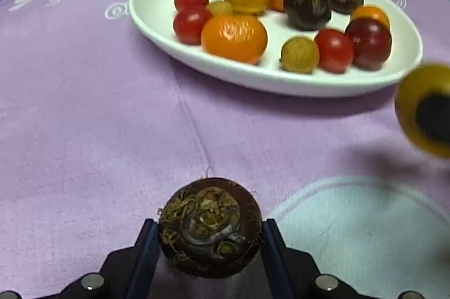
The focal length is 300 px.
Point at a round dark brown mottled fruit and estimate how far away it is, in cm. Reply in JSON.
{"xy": [209, 230], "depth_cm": 10.3}
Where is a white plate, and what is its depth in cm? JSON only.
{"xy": [150, 3], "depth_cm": 22.4}
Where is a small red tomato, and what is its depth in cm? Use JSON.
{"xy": [336, 47], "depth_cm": 17.7}
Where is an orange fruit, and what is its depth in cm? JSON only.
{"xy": [239, 37], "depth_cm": 16.9}
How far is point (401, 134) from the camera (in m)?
0.167
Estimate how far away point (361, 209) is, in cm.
13.6
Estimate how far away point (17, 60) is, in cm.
21.1
